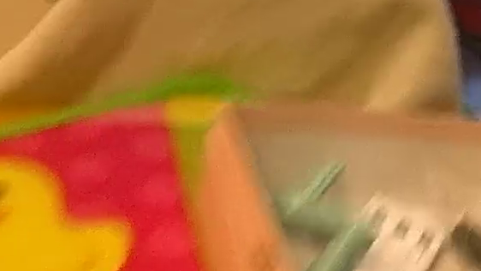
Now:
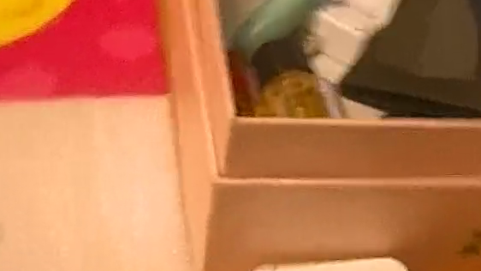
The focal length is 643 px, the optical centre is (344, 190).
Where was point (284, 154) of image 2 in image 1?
out of view
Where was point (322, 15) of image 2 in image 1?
out of view
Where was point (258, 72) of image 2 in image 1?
out of view
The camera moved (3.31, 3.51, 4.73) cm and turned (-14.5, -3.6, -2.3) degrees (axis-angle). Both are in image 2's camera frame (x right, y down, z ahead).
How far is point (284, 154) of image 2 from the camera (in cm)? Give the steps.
In image 1: out of view, so can't triangulate
Depth ≈ 14.2 cm
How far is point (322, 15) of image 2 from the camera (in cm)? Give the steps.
In image 1: out of view, so can't triangulate
Depth ≈ 25.7 cm
